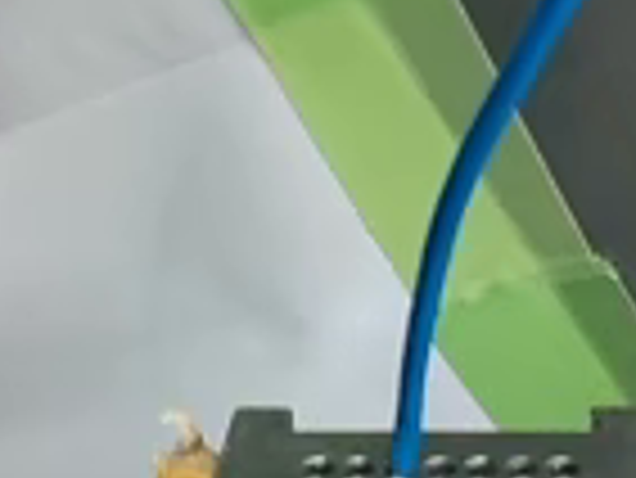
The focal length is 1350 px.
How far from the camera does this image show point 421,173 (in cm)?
24.8

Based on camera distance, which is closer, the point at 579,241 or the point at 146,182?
the point at 579,241

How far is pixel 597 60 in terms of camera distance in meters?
0.221

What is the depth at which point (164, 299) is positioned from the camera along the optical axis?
29.7 cm

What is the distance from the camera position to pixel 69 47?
10.27 inches

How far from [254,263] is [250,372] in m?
0.034

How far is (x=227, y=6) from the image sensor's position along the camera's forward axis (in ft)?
0.782

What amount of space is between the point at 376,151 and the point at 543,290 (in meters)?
0.042

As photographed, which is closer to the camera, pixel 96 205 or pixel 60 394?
pixel 96 205

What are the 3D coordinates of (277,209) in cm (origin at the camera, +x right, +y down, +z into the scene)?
(-0.8, -0.6, 26.6)

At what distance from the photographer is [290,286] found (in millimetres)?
279

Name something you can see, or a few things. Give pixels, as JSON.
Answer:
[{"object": "blue cable", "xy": [426, 326]}]

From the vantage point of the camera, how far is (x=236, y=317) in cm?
29.2

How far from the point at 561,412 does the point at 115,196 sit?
0.102 metres

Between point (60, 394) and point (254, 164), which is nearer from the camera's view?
point (254, 164)

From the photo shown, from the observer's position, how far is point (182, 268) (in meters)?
0.288

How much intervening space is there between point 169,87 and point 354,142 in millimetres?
36

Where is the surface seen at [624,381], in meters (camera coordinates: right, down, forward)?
(0.061, 0.028, 0.266)
